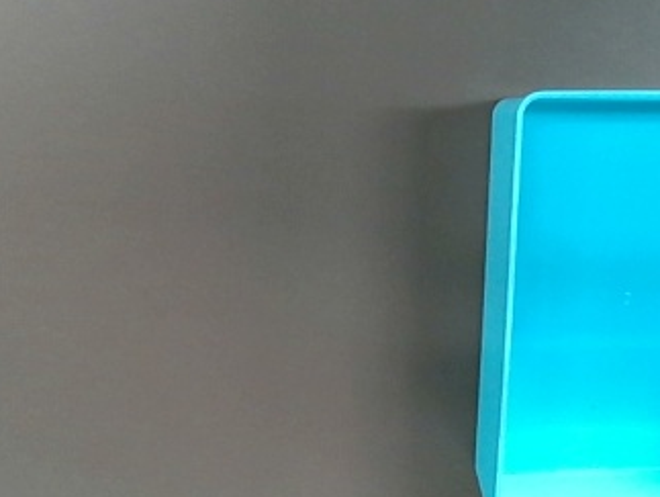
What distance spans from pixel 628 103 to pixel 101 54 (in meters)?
0.38

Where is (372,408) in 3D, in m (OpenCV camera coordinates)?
(0.033, 0.124, 0.617)

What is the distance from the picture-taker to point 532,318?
1.991 feet

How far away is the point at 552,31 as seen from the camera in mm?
556

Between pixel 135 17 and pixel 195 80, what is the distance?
0.191ft

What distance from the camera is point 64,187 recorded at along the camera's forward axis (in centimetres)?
56.9

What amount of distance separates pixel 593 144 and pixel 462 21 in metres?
0.13

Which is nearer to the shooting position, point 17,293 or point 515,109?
point 515,109

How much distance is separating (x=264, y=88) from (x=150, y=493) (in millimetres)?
330

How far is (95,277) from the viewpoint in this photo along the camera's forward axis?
0.58m

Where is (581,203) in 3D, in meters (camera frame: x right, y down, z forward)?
(0.186, -0.033, 0.587)

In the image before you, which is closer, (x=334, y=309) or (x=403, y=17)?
(x=403, y=17)

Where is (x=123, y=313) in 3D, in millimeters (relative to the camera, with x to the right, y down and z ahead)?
(-155, 49, 592)

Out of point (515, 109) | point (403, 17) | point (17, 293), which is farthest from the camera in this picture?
point (17, 293)

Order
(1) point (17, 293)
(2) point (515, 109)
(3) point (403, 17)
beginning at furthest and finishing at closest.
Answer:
(1) point (17, 293) > (3) point (403, 17) > (2) point (515, 109)

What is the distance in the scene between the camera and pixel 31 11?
0.54m

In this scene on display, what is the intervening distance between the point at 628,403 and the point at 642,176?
0.593ft

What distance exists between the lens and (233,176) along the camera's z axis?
0.57m

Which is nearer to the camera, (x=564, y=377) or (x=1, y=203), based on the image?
(x=1, y=203)

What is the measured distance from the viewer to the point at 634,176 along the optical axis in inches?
22.98

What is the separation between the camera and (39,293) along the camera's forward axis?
586mm

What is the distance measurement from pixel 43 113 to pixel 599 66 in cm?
39.6

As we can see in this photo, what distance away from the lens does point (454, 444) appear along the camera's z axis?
62.6 cm
